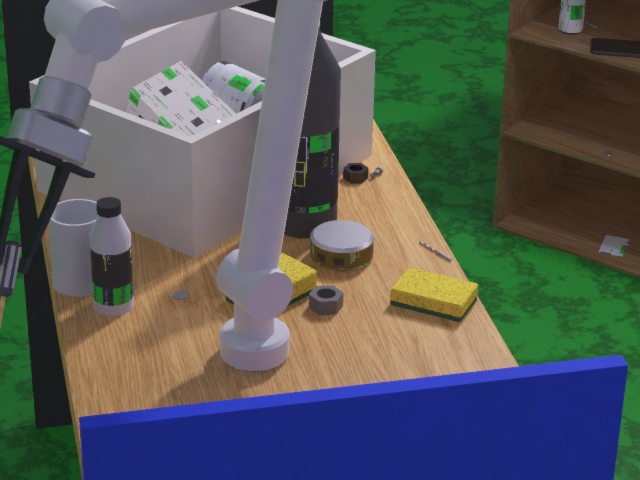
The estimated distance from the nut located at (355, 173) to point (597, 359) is 2.6 feet.
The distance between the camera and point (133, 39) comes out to 8.1 feet.
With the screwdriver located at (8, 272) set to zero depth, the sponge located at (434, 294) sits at 1.2 feet.
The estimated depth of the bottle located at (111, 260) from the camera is 6.9 feet.
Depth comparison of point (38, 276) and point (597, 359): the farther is point (38, 276).
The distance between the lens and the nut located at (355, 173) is 8.0 feet.
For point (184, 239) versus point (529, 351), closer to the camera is point (184, 239).
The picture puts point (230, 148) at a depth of 7.4 feet.
